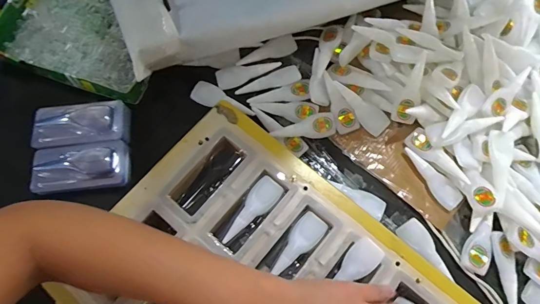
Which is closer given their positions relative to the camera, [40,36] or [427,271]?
[427,271]

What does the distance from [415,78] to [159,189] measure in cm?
32.5

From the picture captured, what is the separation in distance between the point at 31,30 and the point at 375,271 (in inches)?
21.10

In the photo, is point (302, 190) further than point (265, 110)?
No

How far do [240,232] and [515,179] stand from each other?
0.337 metres

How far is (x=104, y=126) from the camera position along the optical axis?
445mm

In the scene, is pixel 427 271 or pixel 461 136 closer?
pixel 427 271

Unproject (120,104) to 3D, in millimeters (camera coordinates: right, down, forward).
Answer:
(-189, -61, 466)

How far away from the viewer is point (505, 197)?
0.411 m

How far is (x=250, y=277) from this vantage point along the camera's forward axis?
1.019 feet

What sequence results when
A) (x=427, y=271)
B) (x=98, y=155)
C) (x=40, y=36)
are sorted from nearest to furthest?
(x=427, y=271) < (x=98, y=155) < (x=40, y=36)

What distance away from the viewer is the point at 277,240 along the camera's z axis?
1.297ft

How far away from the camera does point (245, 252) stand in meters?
0.390

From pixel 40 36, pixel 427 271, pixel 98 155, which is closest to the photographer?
pixel 427 271

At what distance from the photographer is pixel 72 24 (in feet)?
1.680

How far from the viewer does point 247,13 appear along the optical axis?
437 mm

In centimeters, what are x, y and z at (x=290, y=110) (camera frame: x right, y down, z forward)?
(2.7, -5.3, 47.4)

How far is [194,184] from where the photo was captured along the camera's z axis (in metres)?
0.419

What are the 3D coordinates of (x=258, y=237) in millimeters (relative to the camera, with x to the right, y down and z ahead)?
(-13, 91, 393)

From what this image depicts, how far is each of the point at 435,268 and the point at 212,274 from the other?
0.241 m

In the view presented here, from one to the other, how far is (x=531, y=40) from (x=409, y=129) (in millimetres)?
217

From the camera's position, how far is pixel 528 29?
0.482 metres

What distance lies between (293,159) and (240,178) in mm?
65
